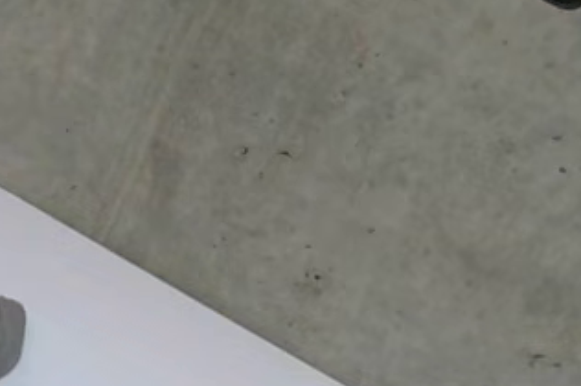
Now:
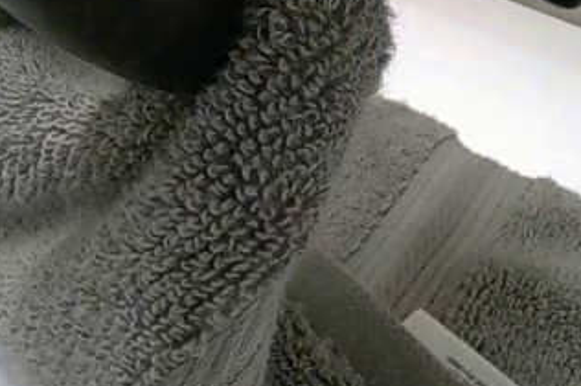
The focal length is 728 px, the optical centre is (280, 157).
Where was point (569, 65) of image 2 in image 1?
out of view
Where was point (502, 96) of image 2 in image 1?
out of view
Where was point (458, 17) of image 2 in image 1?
[147, 331]
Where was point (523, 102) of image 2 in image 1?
out of view
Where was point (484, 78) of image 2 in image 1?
out of view
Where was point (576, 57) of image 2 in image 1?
[253, 383]
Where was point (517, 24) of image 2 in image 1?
[205, 339]
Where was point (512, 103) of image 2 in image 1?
out of view
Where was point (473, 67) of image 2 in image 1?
out of view
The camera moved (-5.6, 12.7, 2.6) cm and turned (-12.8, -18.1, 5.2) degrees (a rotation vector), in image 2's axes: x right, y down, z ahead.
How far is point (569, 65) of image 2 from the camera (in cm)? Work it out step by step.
In image 1: out of view, so can't triangulate
Depth: about 57.4 cm
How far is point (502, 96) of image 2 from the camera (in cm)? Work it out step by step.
In image 1: out of view, so can't triangulate
Depth: about 51.3 cm
